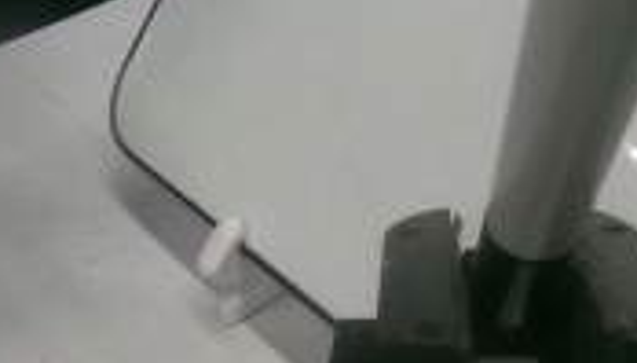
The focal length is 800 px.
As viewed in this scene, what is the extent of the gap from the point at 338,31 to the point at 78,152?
18.6cm

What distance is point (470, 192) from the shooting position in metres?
0.218

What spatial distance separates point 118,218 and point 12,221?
0.163 ft

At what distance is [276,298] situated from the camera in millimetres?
295

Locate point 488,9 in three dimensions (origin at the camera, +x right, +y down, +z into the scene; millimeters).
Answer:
(51, -51, 234)

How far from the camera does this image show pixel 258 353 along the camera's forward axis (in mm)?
276

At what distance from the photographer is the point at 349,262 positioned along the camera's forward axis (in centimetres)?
24.0

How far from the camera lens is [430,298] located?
8.6 centimetres

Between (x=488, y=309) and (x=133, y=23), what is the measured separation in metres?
0.462

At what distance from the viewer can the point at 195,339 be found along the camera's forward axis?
289 millimetres

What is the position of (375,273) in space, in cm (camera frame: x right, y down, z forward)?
(1.7, 2.7, 23.2)

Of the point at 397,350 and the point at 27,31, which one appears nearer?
the point at 397,350

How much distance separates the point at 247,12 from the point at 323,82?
5.8 cm

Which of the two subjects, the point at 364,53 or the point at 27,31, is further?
the point at 27,31

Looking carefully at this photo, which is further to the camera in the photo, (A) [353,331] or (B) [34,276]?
(B) [34,276]

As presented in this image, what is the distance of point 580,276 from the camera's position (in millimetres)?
85

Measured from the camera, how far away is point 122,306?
1.023 ft
